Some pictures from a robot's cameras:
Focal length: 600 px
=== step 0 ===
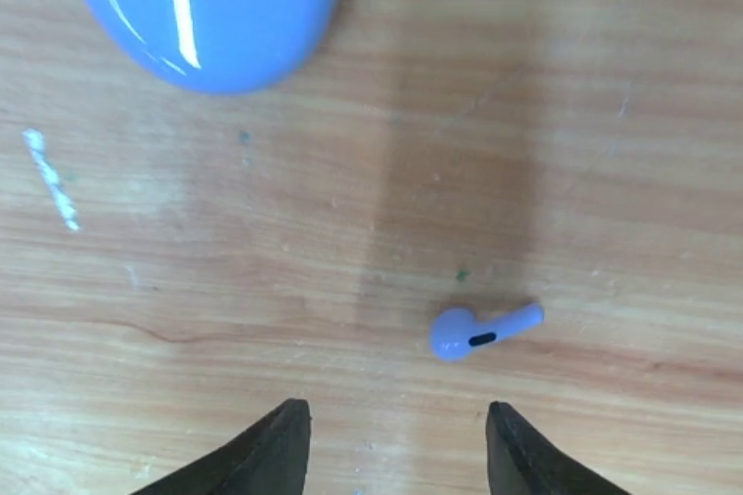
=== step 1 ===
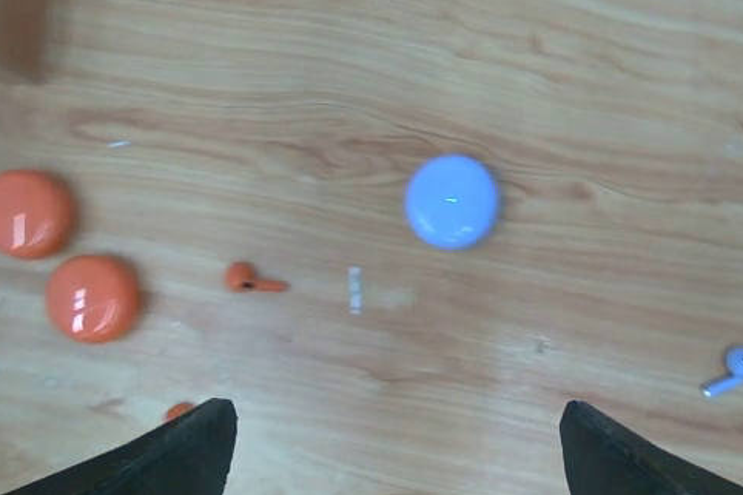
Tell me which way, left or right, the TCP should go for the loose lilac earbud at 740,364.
right

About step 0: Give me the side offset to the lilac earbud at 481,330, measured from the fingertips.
2.3 centimeters to the right

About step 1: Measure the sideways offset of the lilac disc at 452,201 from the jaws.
2.2 centimeters to the right

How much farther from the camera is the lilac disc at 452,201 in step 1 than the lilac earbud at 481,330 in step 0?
13.8 centimeters

